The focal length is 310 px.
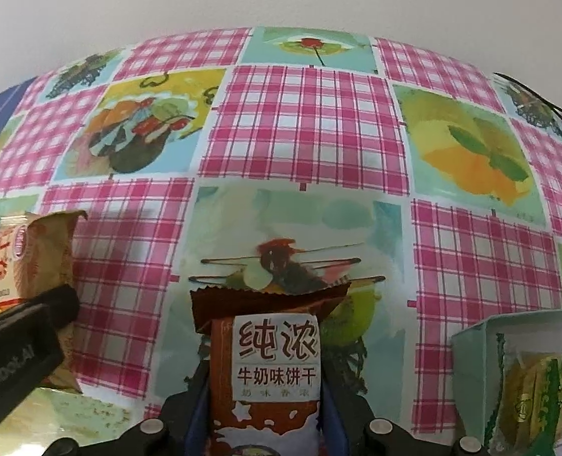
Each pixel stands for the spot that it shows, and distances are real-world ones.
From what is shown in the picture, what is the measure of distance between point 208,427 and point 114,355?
7.1 centimetres

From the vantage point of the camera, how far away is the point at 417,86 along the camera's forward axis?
0.728 feet

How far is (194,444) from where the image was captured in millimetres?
66

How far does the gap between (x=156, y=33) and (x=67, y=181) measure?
0.216m

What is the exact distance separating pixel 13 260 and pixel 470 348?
205mm

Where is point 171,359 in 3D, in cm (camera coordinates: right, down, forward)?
(-5.0, 5.9, 12.4)

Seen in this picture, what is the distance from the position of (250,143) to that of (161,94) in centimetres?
10.0

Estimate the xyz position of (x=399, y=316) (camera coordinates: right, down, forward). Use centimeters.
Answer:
(5.7, 4.0, 13.4)

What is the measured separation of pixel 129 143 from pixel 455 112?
245mm

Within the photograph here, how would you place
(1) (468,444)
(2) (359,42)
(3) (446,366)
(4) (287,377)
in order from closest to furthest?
(1) (468,444), (4) (287,377), (3) (446,366), (2) (359,42)

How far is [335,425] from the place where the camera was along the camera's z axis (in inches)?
2.87

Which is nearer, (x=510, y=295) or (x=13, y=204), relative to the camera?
(x=510, y=295)

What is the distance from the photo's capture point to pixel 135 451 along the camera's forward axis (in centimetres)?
5.2

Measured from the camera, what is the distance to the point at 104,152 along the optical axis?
191 millimetres

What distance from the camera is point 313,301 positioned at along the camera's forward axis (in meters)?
0.108

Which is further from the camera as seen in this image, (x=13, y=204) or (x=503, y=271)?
(x=13, y=204)

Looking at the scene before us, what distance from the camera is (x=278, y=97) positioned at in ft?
0.680

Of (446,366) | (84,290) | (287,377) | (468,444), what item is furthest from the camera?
(84,290)

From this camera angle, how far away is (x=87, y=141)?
199 mm

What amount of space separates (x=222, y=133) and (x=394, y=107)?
0.123 meters

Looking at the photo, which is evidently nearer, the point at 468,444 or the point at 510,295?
the point at 468,444

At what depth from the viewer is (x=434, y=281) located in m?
0.143

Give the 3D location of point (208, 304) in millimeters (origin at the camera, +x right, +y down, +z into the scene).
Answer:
(-26, 27, 104)
